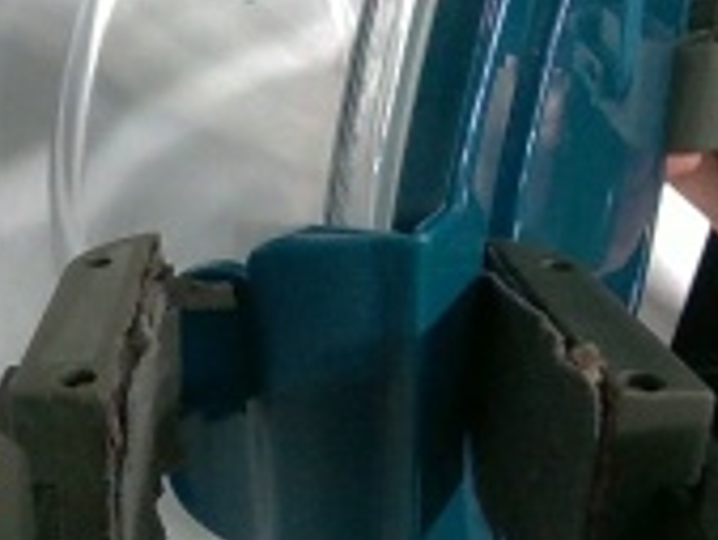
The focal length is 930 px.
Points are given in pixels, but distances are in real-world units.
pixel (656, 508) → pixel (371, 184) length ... 46mm
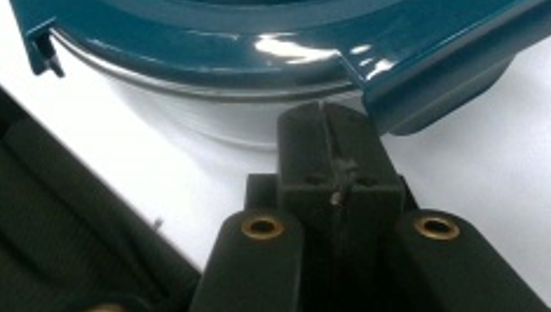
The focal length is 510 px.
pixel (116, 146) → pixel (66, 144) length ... 19mm
